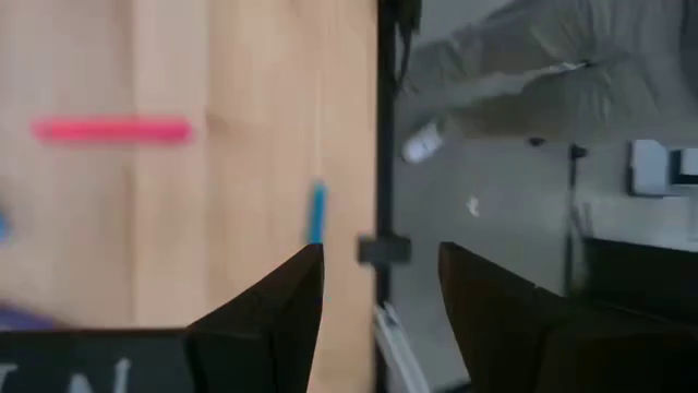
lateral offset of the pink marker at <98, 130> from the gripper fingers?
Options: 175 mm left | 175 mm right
175 mm left
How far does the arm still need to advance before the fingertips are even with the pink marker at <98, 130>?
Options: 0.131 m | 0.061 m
0.131 m
